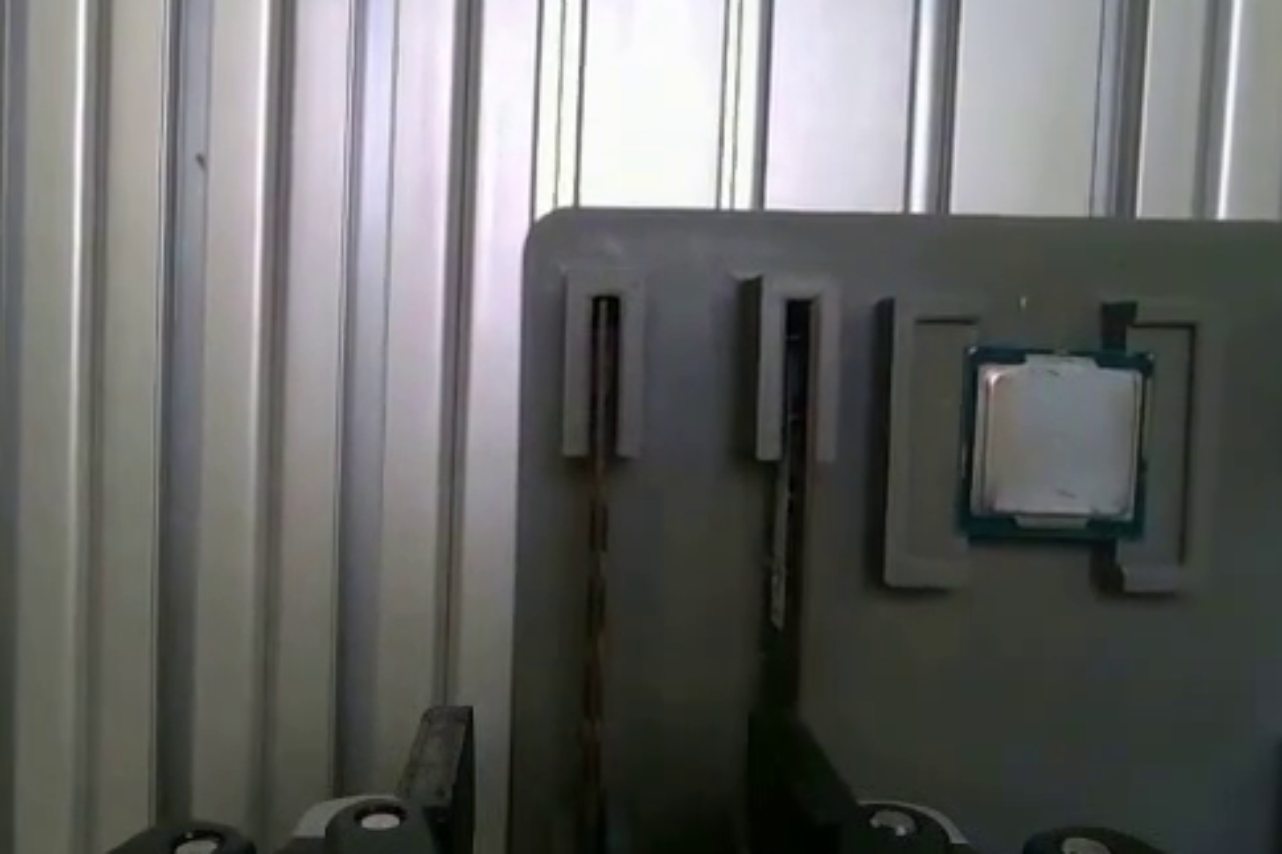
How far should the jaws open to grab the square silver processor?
32 mm
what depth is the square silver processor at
202 mm
